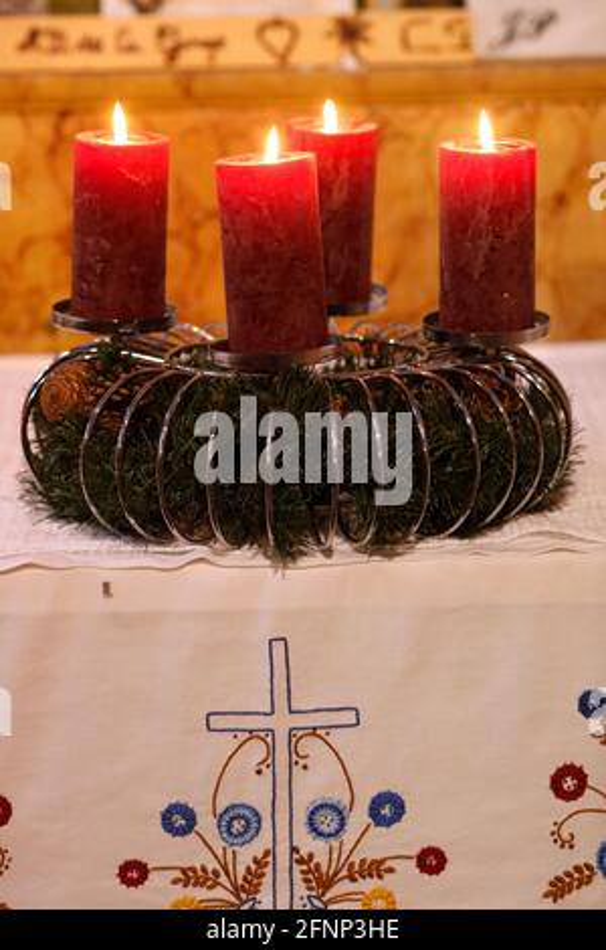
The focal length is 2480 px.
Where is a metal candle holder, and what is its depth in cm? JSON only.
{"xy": [342, 381], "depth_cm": 172.4}
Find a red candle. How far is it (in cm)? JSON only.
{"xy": [271, 251], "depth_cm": 165.5}
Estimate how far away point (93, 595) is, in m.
1.686
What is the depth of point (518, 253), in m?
1.742
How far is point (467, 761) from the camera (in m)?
1.711
